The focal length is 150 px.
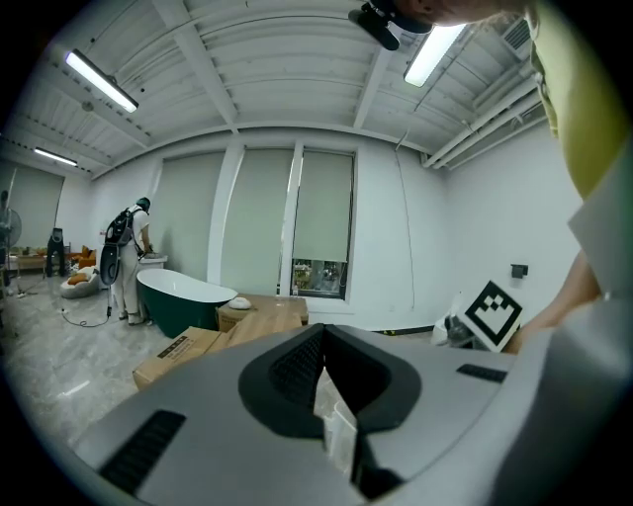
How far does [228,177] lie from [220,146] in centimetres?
66.7

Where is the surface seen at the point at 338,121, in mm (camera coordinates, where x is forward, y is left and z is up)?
(1551, -260, 1680)

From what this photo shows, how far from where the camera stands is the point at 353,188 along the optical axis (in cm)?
193.3

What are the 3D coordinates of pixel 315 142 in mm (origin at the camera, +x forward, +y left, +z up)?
(1803, 48, 1509)

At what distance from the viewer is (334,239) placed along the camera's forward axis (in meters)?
1.963

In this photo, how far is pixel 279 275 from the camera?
1828 mm

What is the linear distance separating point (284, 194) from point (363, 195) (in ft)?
3.363

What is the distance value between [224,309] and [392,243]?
1.969 metres

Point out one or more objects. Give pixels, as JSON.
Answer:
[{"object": "person", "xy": [129, 262]}, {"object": "dustpan", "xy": [335, 422]}]

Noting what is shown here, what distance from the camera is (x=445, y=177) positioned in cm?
188.1

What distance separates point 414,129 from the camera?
1527 mm

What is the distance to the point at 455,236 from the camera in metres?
1.842

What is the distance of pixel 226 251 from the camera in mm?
1796

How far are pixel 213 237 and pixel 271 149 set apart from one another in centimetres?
147.2

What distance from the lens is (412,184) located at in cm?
184.4
